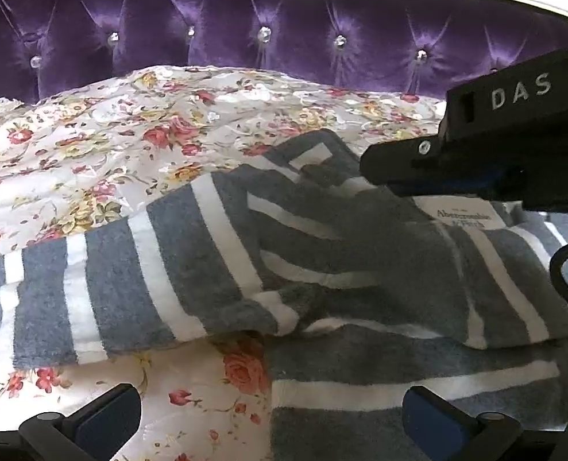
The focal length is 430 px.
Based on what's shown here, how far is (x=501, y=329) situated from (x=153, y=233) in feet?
0.622

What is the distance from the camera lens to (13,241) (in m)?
0.236

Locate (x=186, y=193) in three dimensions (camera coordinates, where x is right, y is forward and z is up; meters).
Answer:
(-0.055, 0.238, 0.022)

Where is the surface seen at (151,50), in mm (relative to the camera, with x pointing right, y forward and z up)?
(-158, 477, 225)

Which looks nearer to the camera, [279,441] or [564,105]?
[564,105]

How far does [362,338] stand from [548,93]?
0.427 feet

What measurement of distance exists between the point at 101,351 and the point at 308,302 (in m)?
0.097

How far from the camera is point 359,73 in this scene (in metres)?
0.481

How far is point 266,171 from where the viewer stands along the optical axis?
287 millimetres

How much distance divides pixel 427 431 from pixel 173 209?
0.571 ft

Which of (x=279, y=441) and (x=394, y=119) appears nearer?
(x=279, y=441)

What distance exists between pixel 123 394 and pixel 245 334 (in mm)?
86

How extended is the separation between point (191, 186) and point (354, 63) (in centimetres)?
32.3

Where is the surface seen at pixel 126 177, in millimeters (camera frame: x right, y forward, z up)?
(-106, 275, 38)

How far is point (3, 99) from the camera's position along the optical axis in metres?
0.432

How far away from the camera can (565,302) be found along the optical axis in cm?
21.3

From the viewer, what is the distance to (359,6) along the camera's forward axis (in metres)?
0.447

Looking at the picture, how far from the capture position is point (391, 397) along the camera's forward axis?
16.8 centimetres

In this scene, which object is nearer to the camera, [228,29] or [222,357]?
[222,357]

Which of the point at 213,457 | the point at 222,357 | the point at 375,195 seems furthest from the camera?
the point at 375,195

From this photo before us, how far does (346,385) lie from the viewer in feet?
0.563

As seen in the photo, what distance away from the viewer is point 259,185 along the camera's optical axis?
0.273m

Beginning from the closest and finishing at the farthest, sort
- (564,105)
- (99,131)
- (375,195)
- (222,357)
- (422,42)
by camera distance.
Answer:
(564,105)
(222,357)
(375,195)
(99,131)
(422,42)
